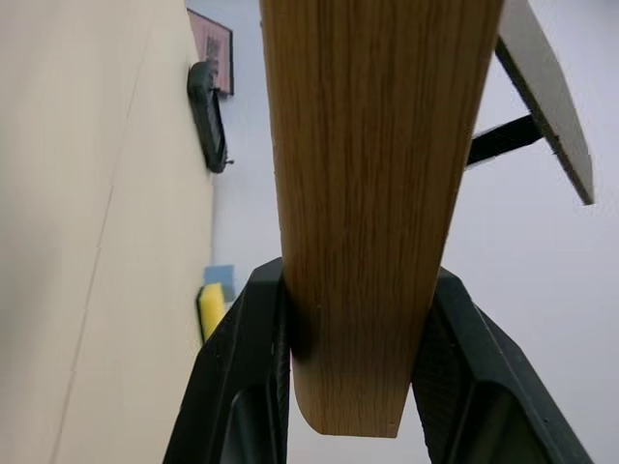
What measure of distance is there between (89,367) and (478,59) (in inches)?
10.17

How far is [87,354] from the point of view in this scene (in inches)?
9.00

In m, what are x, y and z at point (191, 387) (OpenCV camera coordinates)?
(-0.018, 0.025, 0.060)

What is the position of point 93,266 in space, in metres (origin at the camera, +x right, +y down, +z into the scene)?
(-0.140, 0.023, 0.250)

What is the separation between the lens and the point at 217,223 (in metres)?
0.670

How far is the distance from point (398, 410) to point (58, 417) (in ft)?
0.610

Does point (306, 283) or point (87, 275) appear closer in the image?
point (306, 283)

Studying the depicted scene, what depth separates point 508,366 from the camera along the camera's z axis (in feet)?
0.200

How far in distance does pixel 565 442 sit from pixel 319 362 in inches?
1.80

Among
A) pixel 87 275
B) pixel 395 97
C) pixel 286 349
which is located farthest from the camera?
pixel 87 275

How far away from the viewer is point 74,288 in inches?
8.78

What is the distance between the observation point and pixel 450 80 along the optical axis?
0.053m

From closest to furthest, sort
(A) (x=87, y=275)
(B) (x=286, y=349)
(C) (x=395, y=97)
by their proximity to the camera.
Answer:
(C) (x=395, y=97) < (B) (x=286, y=349) < (A) (x=87, y=275)

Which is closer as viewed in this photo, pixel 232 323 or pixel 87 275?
pixel 232 323

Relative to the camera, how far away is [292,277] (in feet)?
0.234

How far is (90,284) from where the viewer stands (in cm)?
24.2

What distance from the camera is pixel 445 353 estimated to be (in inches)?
2.53

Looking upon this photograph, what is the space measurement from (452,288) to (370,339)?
19 mm

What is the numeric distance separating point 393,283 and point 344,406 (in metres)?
0.045

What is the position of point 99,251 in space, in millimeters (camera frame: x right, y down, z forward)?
(-141, 14, 260)

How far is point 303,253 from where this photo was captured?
67mm

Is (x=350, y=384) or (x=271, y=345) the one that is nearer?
(x=271, y=345)

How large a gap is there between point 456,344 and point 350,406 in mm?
44
